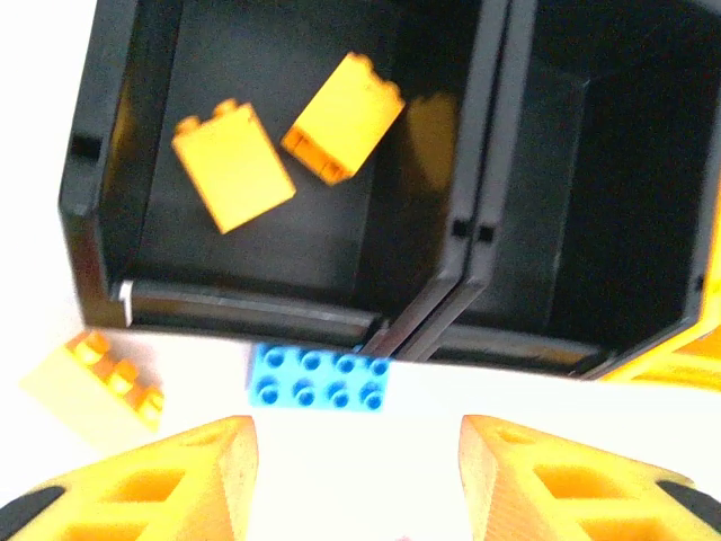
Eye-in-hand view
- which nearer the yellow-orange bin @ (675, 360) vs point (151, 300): point (151, 300)
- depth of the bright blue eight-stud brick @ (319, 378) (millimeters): 197
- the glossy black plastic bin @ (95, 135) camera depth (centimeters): 11
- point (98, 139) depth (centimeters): 11
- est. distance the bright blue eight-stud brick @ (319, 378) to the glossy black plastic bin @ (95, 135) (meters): 0.13
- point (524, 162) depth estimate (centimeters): 25
